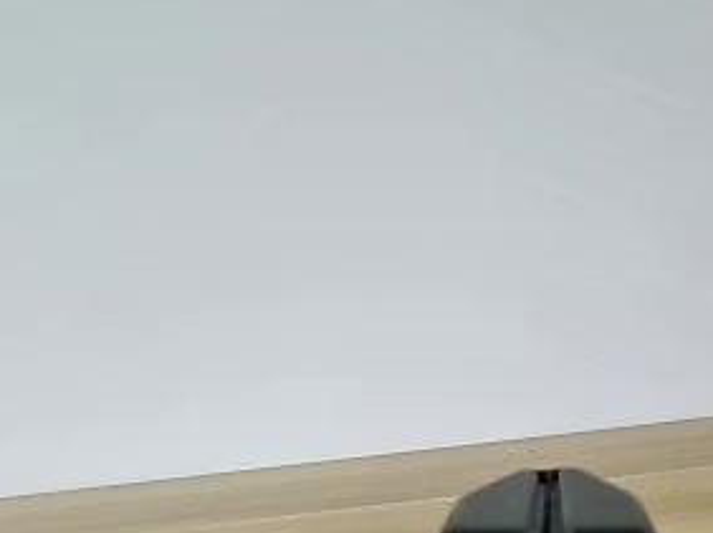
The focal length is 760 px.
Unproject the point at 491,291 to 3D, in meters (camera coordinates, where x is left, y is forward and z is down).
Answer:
(-0.105, 0.603, 0.018)

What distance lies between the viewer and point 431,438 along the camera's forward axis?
617 mm

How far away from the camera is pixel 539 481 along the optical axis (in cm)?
8.4

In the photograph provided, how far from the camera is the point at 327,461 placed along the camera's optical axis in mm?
630

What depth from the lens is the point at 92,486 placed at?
26.45 inches

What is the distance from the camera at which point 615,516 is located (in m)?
0.072

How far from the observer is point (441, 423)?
2.021 ft

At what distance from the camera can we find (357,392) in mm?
629

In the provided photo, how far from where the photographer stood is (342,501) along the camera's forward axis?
0.531m

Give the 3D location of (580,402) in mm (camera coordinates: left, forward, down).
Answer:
(-178, 595, 108)

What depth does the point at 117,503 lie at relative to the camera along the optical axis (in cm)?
62.0
